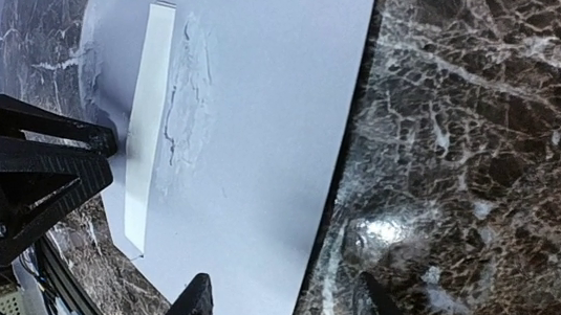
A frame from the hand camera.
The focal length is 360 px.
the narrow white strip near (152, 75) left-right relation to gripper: Left.
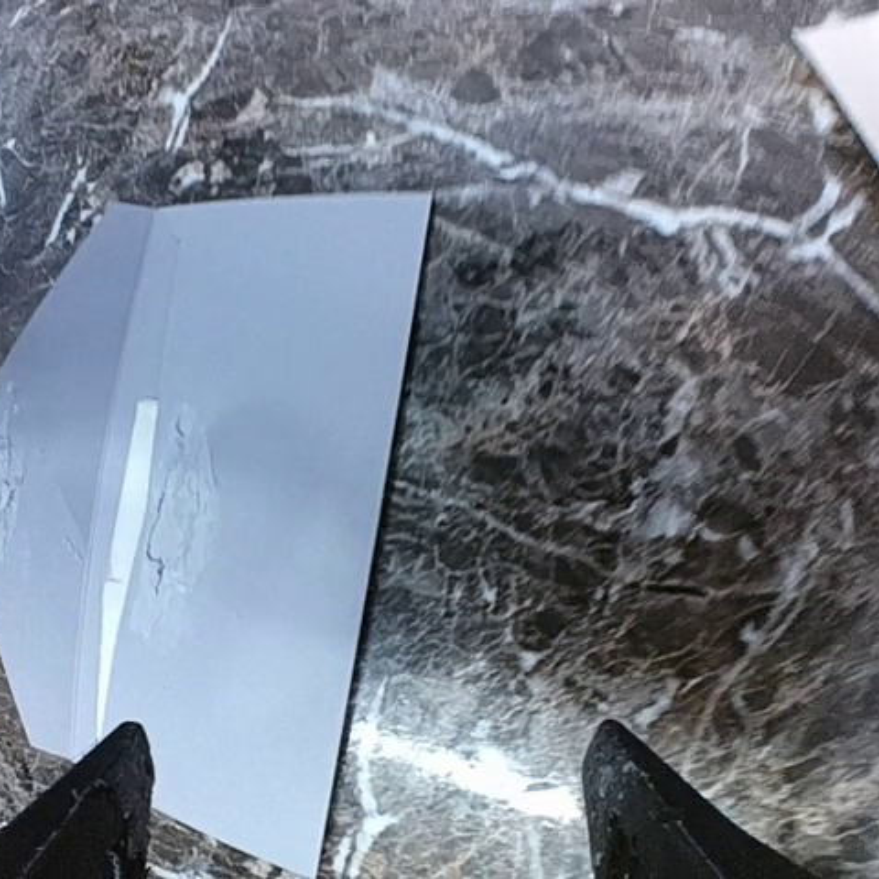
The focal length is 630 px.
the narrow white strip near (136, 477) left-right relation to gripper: Left.
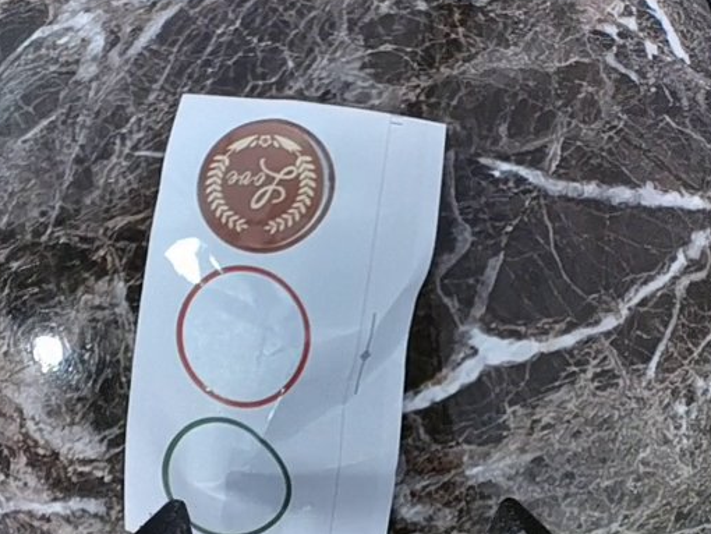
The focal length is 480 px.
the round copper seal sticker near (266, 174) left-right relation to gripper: Left.
